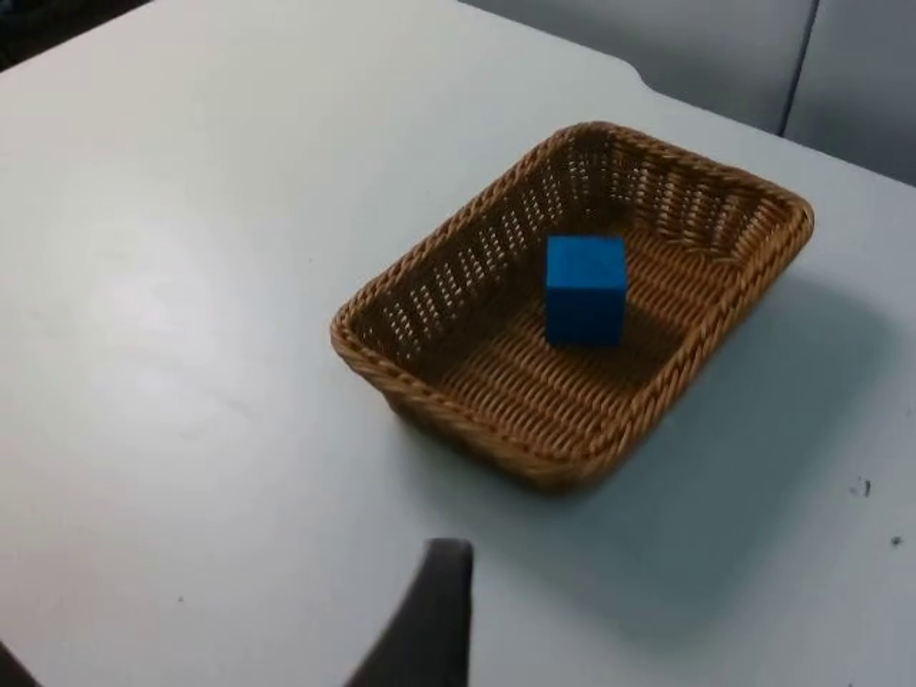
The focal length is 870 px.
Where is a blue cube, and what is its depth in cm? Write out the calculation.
Location: (587, 265)
Opposite edges: (586, 236), (586, 345)
Size in the image = 345 - 236 = 109 px
Actual size ≈ 7.0 cm
Depth = focal length · actual size / size in the image = 870 · 7.0 / 109 = 55.9 cm
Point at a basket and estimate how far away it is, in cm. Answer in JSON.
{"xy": [444, 332], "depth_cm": 57.8}
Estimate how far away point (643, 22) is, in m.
0.837
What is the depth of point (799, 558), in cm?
47.1
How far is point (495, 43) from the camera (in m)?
0.865
